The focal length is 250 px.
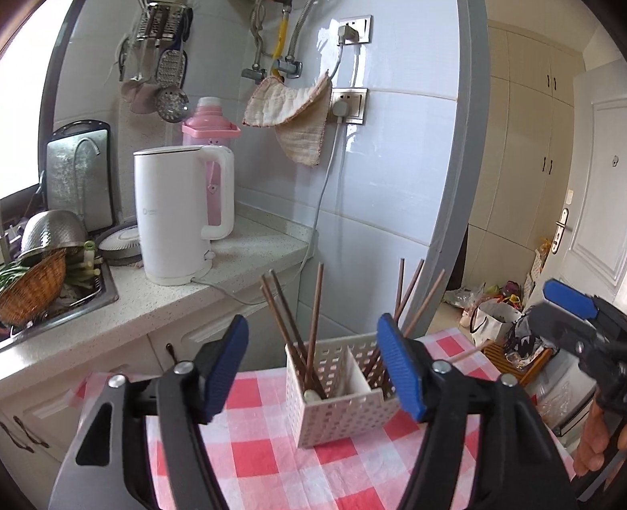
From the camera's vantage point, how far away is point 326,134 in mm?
538

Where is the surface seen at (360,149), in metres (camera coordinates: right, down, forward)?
(0.103, -0.231, 0.502)

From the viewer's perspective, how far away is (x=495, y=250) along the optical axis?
1767 mm

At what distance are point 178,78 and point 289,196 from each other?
50.0 centimetres

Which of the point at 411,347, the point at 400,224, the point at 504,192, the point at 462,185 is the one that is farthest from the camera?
the point at 504,192

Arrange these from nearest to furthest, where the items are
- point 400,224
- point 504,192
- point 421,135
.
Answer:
point 421,135 < point 400,224 < point 504,192

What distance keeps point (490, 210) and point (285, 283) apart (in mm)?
1971

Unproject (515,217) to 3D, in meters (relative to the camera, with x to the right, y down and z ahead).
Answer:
(1.728, -0.323, 1.585)

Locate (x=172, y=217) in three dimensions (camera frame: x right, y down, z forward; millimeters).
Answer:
(-240, -64, 368)

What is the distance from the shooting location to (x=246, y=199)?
0.79m

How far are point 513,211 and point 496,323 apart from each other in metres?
1.05

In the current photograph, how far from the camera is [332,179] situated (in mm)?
568

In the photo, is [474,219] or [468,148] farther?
[474,219]

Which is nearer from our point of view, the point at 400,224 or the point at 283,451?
the point at 283,451

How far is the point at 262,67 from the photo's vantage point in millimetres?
581

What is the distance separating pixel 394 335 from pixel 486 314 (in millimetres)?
1640

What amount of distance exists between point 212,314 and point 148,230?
22.5cm

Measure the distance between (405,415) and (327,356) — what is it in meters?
0.19

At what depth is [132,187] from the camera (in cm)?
58.0

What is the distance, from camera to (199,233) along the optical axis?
419mm

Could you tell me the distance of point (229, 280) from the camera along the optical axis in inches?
18.30

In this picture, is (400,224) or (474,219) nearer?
(400,224)

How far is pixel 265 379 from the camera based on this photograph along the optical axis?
37.0 centimetres
